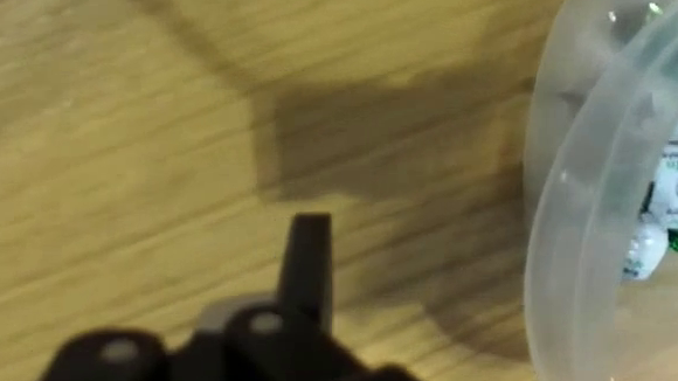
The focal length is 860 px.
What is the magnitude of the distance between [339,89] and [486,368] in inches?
3.99

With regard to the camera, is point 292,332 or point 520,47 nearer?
point 292,332

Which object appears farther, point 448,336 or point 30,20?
point 448,336

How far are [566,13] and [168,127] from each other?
3.75 inches

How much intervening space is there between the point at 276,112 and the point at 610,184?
0.284 feet

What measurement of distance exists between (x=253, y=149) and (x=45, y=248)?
5.5 centimetres

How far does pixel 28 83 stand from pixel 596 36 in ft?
0.412

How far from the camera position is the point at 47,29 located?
0.601 ft

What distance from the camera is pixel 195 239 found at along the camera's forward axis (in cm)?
21.4

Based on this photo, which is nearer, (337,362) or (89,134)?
(337,362)

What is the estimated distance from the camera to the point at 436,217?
0.733 feet

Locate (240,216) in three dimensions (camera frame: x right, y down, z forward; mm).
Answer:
(-24, 6, 213)

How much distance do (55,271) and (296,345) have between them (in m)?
0.116

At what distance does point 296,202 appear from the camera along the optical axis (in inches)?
8.42

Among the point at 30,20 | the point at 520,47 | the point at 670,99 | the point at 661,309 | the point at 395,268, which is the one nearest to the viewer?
the point at 670,99

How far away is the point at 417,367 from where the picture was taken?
0.248m

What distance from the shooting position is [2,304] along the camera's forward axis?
21.4 cm

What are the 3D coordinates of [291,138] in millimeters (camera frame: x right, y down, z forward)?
(-11, -13, 205)

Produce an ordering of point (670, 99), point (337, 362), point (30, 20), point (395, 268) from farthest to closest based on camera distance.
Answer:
point (395, 268) → point (30, 20) → point (670, 99) → point (337, 362)

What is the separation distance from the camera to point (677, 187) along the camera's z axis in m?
0.204

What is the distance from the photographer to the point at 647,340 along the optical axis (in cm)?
25.9

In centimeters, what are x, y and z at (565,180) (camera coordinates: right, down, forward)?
(3.9, -0.2, 14.8)

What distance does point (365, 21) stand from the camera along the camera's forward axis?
0.637 ft
